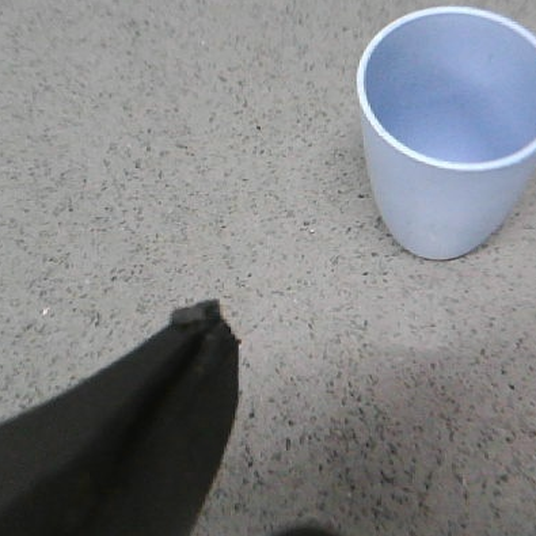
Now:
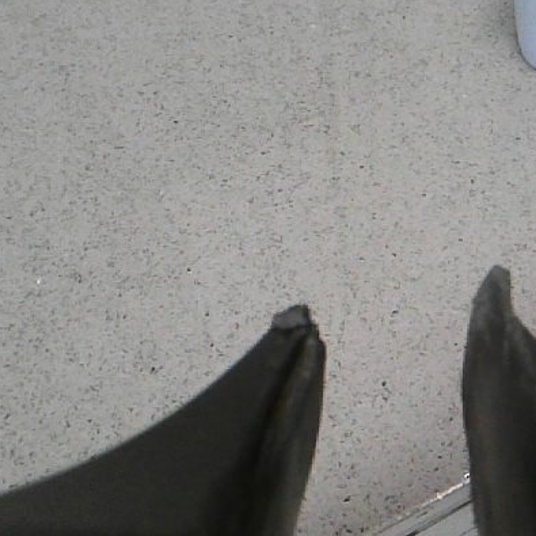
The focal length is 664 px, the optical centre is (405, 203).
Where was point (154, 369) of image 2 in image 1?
hidden
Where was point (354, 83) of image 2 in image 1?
hidden
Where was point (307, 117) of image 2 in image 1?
hidden
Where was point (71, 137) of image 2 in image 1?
[125, 117]
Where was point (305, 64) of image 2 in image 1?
hidden
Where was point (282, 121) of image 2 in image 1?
hidden
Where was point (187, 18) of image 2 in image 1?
out of view
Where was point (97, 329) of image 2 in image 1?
hidden
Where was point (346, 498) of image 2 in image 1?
out of view
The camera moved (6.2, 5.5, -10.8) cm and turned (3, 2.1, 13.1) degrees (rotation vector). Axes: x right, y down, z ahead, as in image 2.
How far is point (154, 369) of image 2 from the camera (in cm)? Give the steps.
Match in image 1: hidden, so can't triangulate
Estimated depth ~ 37.1 cm
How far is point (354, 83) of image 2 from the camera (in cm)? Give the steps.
Match in image 1: hidden, so can't triangulate
Estimated depth ~ 48.2 cm
